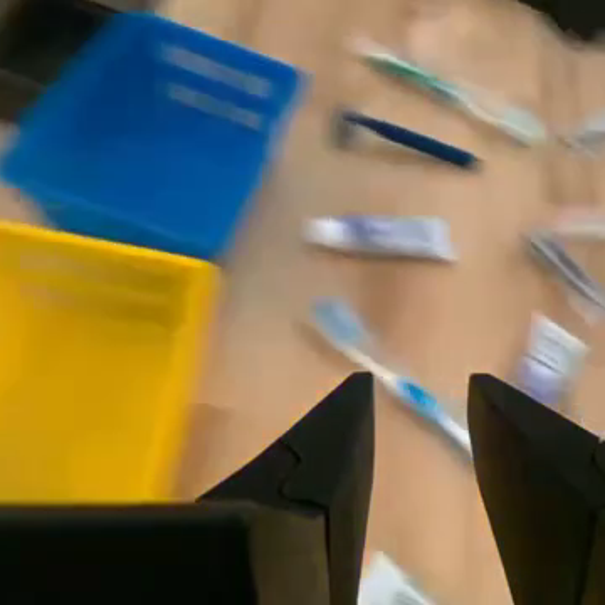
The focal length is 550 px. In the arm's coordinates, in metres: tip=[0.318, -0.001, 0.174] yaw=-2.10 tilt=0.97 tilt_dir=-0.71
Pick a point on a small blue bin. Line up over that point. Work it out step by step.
Small blue bin: at (136, 157)
Spot straight below the gripper: (297, 560)
Gap right in the image ≈ -0.123 m
Gap up in the image ≈ 0.224 m
Image right, in the arm's axes = (cos(yaw), sin(yaw)) = (cos(-2.10), sin(-2.10)) = (-0.505, -0.863)
Image up, in the arm's axes = (-sin(yaw), cos(yaw)) = (0.863, -0.505)
Move = gap right · image right + gap up · image up = -0.123 · (-0.505, -0.863) + 0.224 · (0.863, -0.505) = (0.255, -0.007) m
Goal = tip + move = (0.318, -0.001) + (0.255, -0.007) = (0.573, -0.008) m
Distance to move = √(0.255² + (-0.007)²) = 0.255 m
Lined up already (within 0.02 m)? 0.255 ≥ 0.02, so no
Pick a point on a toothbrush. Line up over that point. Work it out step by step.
Toothbrush: at (338, 321)
Spot straight below the gripper: (297, 560)
Gap right in the image ≈ 0.010 m
Gap up in the image ≈ 0.121 m
Image right, in the arm's axes = (cos(yaw), sin(yaw)) = (cos(-2.10), sin(-2.10)) = (-0.505, -0.863)
Image up, in the arm's axes = (-sin(yaw), cos(yaw)) = (0.863, -0.505)
Move = gap right · image right + gap up · image up = 0.010 · (-0.505, -0.863) + 0.121 · (0.863, -0.505) = (0.099, -0.070) m
Goal = tip + move = (0.318, -0.001) + (0.099, -0.070) = (0.417, -0.071) m
Distance to move = √(0.099² + (-0.070)²) = 0.121 m
Lined up already (within 0.02 m)? 0.121 ≥ 0.02, so no
